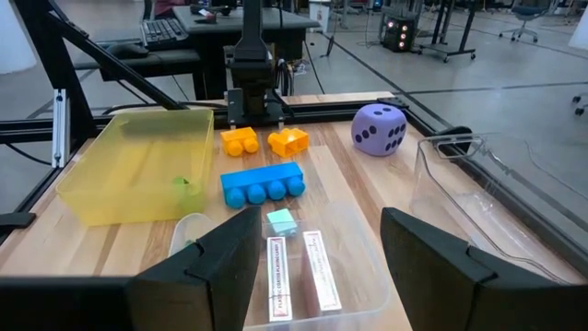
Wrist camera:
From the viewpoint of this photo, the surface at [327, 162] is 569 mm away.
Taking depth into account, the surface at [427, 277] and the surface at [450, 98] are 3639 mm apart.
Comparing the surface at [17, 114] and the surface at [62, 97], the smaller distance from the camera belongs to the surface at [62, 97].
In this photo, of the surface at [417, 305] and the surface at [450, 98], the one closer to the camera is the surface at [417, 305].
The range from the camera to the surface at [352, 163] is 568 mm.
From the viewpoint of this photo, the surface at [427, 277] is 76 mm away.
